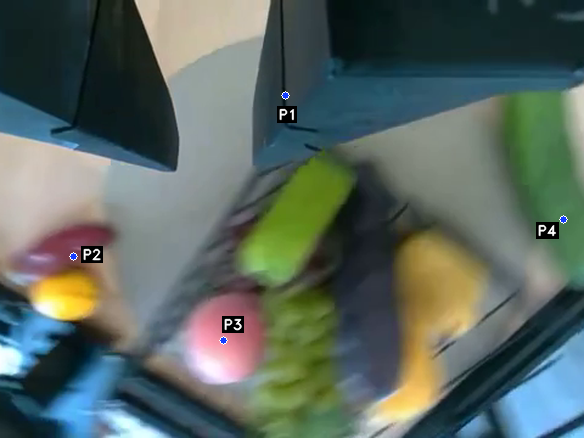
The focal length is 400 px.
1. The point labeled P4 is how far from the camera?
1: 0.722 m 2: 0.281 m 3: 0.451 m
2
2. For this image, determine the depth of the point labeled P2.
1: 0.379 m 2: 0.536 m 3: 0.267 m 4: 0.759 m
1
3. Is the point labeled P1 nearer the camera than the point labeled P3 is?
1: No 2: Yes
2
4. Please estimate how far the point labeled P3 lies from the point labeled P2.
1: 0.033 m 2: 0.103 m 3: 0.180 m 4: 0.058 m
3
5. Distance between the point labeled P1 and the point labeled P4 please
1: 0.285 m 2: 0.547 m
1
